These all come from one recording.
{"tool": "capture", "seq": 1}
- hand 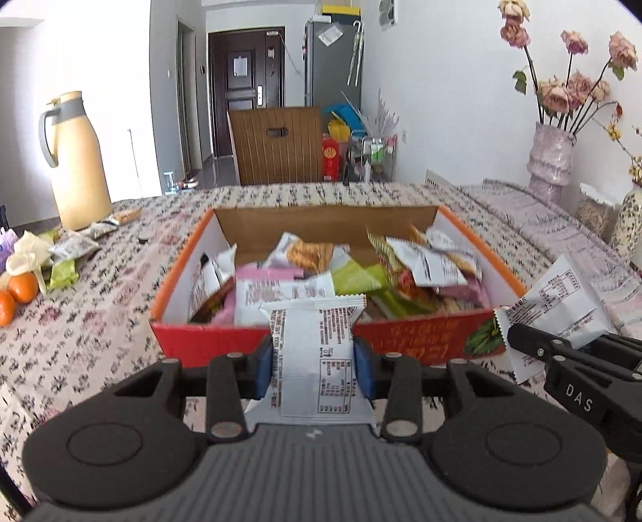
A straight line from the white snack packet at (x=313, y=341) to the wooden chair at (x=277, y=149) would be 114 cm long.
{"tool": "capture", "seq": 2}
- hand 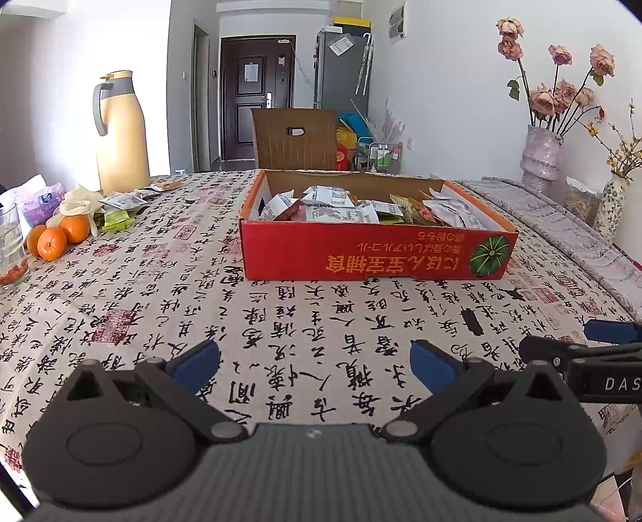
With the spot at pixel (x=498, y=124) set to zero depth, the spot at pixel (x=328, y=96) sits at 175 cm.
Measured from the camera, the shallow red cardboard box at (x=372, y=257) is 31 cm away.
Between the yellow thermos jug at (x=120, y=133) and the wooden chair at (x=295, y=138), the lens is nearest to the yellow thermos jug.
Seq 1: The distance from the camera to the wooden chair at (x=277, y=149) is 114 cm.
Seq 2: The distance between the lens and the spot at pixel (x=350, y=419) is 18 cm.
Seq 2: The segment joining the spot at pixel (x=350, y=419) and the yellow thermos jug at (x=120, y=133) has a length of 71 cm.
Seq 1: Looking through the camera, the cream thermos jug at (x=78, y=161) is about 45 cm away.
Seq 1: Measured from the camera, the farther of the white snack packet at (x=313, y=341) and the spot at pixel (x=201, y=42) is the spot at pixel (x=201, y=42).
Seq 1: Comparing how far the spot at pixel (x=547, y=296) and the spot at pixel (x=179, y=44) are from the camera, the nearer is the spot at pixel (x=547, y=296).
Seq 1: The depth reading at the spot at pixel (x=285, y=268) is 30 cm.
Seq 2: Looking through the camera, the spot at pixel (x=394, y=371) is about 22 cm away.
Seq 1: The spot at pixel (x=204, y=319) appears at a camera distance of 25 cm.
